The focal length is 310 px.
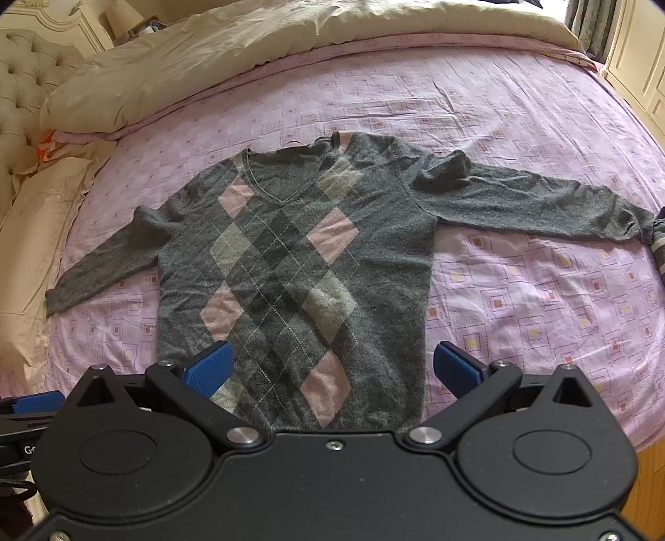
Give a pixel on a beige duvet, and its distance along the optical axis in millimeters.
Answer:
(249,54), 609 millimeters

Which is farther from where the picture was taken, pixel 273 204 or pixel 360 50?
pixel 360 50

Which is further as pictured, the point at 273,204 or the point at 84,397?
the point at 273,204

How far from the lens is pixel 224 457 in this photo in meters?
0.050

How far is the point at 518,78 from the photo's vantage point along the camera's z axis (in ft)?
1.675

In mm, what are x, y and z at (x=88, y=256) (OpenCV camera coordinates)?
(-530, -36, 509)

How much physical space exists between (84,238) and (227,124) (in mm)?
427

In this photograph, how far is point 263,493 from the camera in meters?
0.042

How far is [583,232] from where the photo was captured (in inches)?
13.32

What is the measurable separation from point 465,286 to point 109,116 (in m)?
0.995

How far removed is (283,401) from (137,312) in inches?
11.49

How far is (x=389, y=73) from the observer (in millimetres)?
573

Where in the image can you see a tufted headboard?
(21, 83)

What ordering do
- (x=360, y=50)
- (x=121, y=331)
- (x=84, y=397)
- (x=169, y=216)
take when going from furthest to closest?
1. (x=360, y=50)
2. (x=169, y=216)
3. (x=121, y=331)
4. (x=84, y=397)

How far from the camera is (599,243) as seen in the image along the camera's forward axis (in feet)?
1.089

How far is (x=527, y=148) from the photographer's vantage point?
1.398 ft

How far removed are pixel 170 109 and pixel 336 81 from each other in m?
0.468

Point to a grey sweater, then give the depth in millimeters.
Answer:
(291, 266), 400 millimeters

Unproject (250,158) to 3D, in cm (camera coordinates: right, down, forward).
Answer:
(-15.2, -20.5, 51.1)

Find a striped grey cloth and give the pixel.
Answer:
[659, 250]

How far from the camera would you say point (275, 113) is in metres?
0.569
